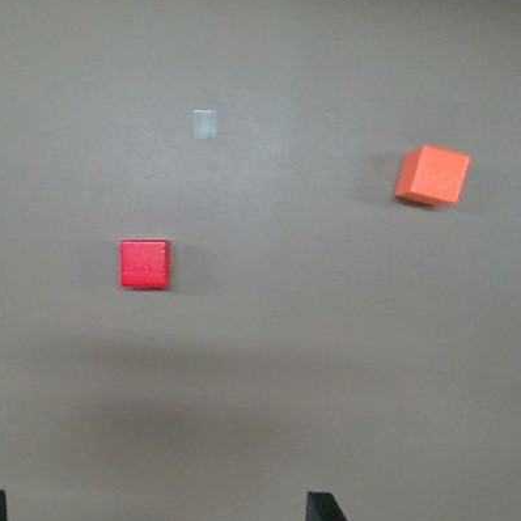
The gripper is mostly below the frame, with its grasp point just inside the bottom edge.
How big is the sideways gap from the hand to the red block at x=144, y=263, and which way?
My estimate is 38 mm left.

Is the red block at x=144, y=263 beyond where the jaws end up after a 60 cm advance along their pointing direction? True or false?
False.

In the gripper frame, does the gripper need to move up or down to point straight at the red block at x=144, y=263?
You'd move up.

